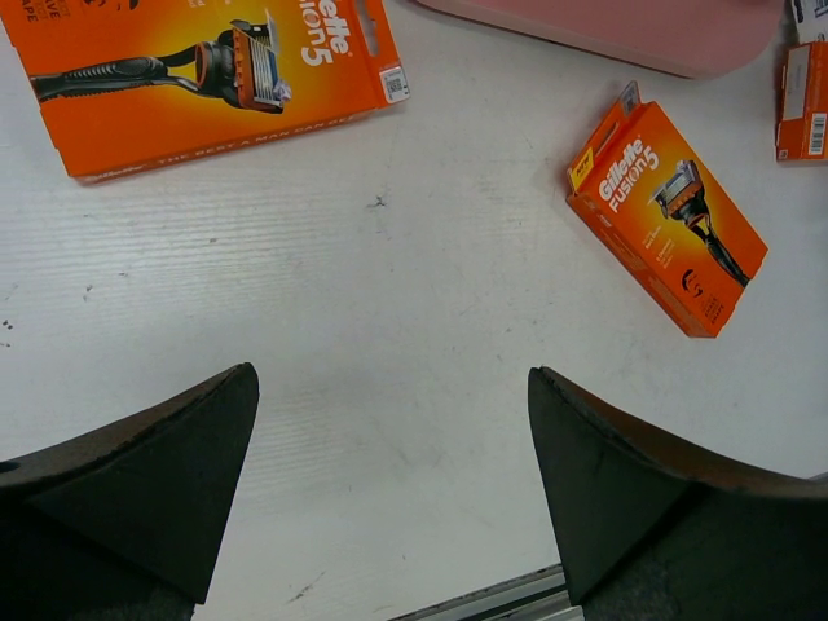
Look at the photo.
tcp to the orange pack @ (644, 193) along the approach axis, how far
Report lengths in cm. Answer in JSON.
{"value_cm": 24.1}
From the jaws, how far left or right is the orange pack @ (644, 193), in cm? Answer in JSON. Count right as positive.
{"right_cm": 18.1}
